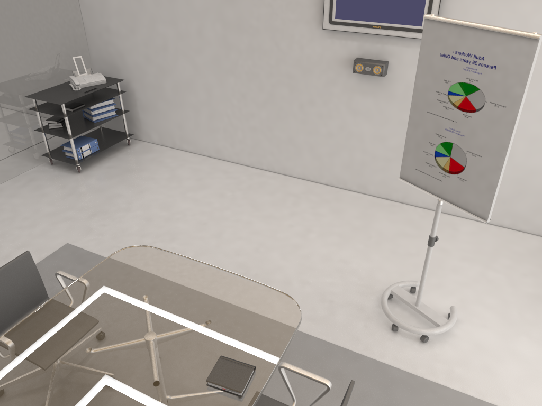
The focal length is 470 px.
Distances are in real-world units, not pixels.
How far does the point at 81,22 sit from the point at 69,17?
0.19 metres

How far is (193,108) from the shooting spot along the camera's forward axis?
5.60 meters

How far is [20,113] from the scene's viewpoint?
529 cm

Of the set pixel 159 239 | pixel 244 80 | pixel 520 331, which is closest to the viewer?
pixel 520 331

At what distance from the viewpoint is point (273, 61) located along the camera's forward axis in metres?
4.81

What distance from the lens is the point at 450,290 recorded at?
3.76 metres

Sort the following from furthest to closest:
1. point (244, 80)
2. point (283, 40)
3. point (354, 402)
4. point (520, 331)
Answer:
point (244, 80) > point (283, 40) > point (520, 331) > point (354, 402)

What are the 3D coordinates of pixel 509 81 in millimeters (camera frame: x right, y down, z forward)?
(1210, -616, 2382)

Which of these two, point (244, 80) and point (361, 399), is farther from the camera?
point (244, 80)

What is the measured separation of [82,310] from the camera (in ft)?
8.49

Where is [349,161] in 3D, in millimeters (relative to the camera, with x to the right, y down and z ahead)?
(825, -439, 4960)

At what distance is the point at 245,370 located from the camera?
86.6 inches

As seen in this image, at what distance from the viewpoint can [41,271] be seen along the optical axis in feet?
13.0

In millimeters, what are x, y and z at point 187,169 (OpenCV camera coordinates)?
(-994, -398, 5562)

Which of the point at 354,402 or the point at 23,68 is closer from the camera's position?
the point at 354,402

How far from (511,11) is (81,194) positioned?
440 centimetres

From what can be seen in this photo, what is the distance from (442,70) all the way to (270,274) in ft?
6.89

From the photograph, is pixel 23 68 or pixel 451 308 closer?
pixel 451 308

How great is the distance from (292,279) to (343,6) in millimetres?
2446

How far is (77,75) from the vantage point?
5598mm

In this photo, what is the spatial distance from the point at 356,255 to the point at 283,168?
1.63 metres

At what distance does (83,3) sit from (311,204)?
3659 mm

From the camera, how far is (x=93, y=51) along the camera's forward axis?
5909mm
